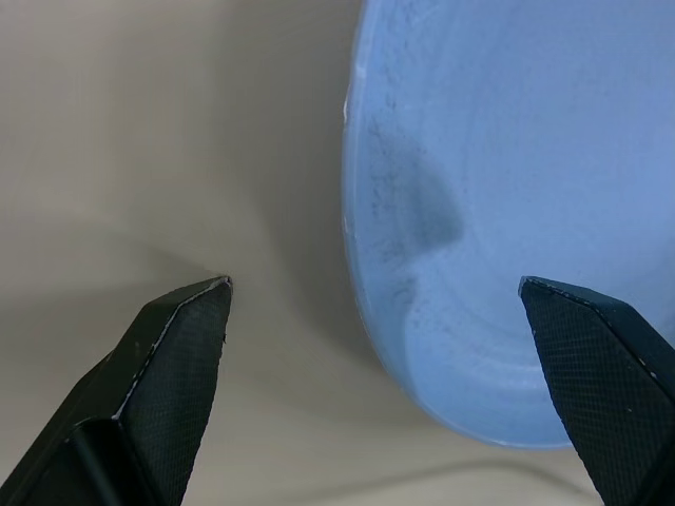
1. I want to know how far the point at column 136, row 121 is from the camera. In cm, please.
8.3
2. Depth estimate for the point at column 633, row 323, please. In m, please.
0.073
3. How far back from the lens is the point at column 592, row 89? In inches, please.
4.5
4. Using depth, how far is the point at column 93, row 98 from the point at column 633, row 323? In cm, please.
10.9
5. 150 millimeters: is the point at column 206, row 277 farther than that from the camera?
no
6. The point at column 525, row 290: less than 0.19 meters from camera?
yes
